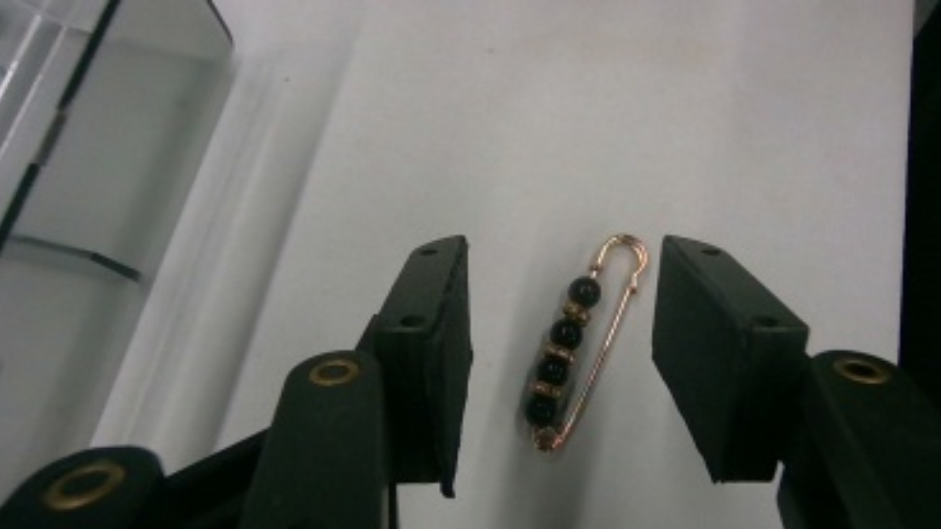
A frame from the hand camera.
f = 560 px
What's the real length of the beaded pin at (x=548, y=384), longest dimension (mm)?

around 56mm

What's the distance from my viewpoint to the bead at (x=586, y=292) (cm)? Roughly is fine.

The camera is 13cm from the bead at (x=586, y=292).

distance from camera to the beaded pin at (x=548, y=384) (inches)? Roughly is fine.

Maybe 5in.

